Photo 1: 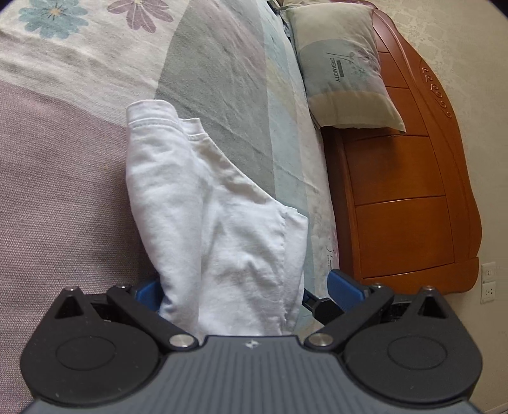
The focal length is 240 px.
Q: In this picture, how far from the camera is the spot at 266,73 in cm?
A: 44.3
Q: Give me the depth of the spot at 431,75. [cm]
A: 77.2
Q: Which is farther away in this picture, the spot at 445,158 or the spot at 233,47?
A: spot at 445,158
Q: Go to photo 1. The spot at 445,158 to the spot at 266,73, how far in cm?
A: 79.7
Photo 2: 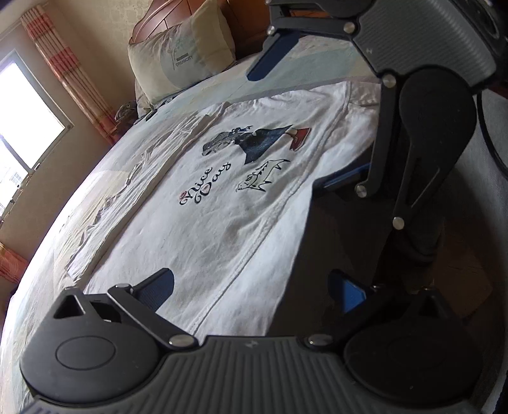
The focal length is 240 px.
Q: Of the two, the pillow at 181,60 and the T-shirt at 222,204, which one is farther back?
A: pillow
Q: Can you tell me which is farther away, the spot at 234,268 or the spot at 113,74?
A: spot at 113,74
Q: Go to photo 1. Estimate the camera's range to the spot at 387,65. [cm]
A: 84.0
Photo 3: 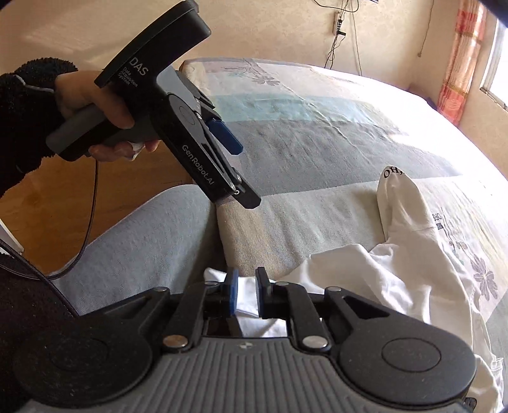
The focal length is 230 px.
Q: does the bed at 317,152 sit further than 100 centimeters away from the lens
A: No.
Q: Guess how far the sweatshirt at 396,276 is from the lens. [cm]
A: 25.8
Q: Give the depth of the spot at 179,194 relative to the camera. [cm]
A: 32.6
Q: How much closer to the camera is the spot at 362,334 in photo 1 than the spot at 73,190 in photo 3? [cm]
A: 88.5
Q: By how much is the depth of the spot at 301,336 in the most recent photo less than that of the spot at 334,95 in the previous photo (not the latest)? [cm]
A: 21.7
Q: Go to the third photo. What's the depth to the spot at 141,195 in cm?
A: 96.8
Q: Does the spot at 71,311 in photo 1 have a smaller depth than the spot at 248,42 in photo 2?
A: Yes.
